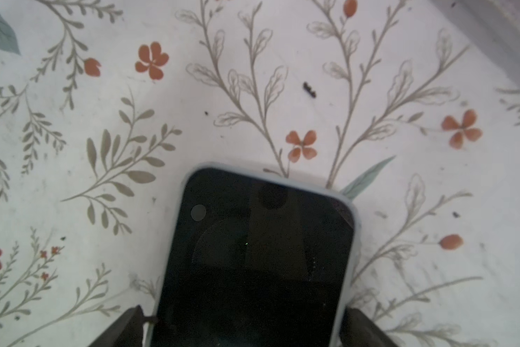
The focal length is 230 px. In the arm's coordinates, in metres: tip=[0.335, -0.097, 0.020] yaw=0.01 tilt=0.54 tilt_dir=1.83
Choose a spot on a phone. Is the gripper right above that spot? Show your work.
Phone: at (240, 344)
Going straight down, the gripper lands at: (246, 318)
Gap right in the image ≈ -0.003 m
Gap up in the image ≈ -0.010 m
Image right, in the arm's axes = (cos(yaw), sin(yaw)) = (cos(0.01), sin(0.01)) = (1.000, 0.010)
Image up, in the arm's axes = (-sin(yaw), cos(yaw)) = (-0.010, 1.000)
Move = gap right · image right + gap up · image up = -0.003 · (1.000, 0.010) + (-0.010) · (-0.010, 1.000) = (-0.003, -0.010) m
Target = tip + move = (0.335, -0.097) + (-0.003, -0.010) = (0.332, -0.107) m
Length of the move = √((-0.003)² + (-0.010)²) = 0.010 m
Lined up (within 0.02 m)? 0.010 < 0.02, so yes
